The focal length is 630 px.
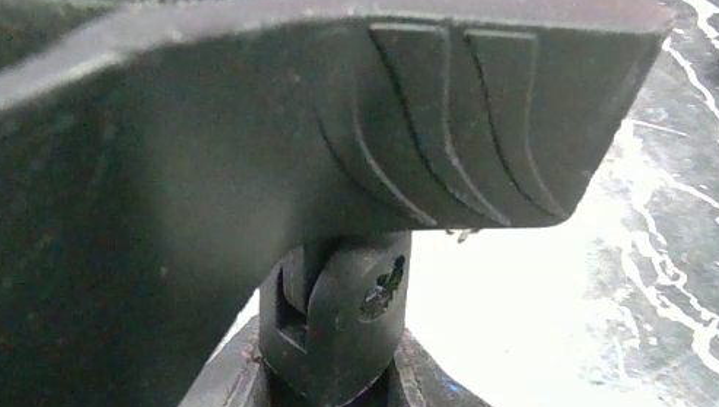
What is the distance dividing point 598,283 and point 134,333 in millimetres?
303

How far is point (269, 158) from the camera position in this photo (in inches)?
2.66

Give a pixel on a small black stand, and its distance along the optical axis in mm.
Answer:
[333, 339], 100 mm

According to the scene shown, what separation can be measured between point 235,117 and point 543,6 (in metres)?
0.038

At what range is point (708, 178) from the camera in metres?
0.353

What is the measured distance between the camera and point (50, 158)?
0.164ft

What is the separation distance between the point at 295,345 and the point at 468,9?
0.060 metres

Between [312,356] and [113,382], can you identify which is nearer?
[113,382]

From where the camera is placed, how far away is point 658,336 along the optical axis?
31.8cm

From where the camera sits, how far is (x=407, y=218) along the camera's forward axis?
0.282 ft

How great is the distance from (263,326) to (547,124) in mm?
58

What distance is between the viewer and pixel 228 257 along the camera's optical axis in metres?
0.071

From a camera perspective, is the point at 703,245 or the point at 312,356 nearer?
the point at 312,356

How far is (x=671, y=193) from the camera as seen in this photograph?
1.145 feet

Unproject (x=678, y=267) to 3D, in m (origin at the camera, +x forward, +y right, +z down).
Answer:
(0.333, 0.167, 0.034)

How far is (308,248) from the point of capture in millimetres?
94

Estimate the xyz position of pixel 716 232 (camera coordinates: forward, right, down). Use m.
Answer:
(0.341, 0.191, 0.016)

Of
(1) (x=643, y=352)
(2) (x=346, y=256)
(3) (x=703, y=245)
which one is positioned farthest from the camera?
(3) (x=703, y=245)
